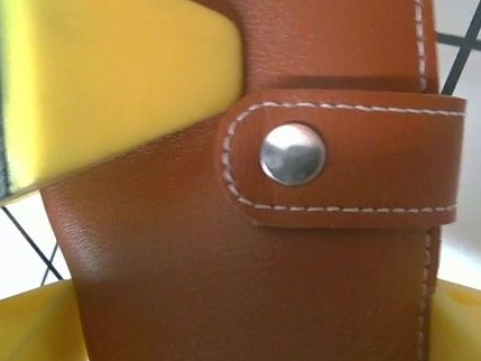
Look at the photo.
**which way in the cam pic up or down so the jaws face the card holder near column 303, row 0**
Going by the hand-eye camera, the hand must shift toward the card holder near column 303, row 0 up.

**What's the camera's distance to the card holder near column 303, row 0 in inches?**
The distance between the camera and the card holder near column 303, row 0 comes out to 2.9 in.

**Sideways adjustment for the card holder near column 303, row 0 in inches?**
Laterally, the card holder near column 303, row 0 lies away from the gripper tips by 0.4 in right.

